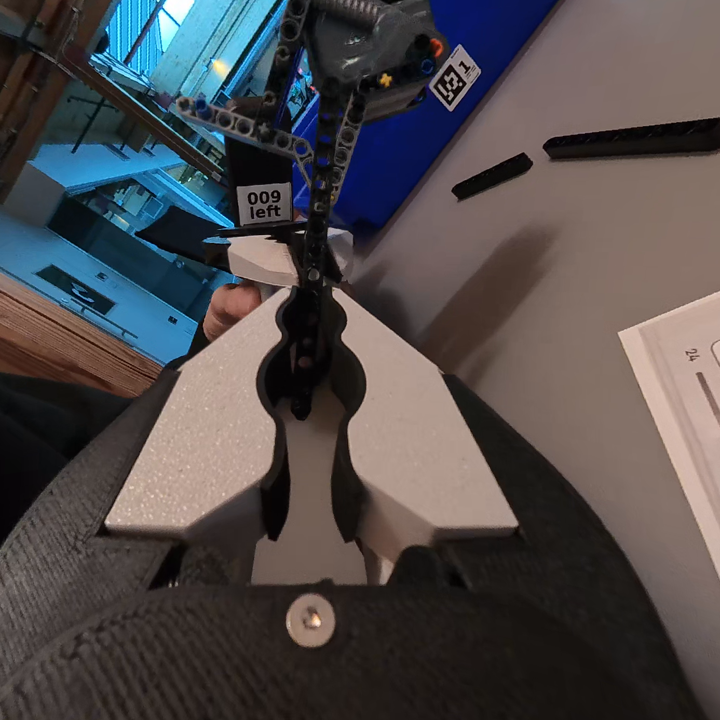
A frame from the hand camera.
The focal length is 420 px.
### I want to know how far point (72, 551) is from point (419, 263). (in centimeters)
25.2

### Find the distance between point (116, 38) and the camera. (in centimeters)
433.3

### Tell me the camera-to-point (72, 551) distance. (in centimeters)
5.8

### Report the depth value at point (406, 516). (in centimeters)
6.9

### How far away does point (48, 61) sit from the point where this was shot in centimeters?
367.6

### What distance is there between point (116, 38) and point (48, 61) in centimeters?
104.6

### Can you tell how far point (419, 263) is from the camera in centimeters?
27.9

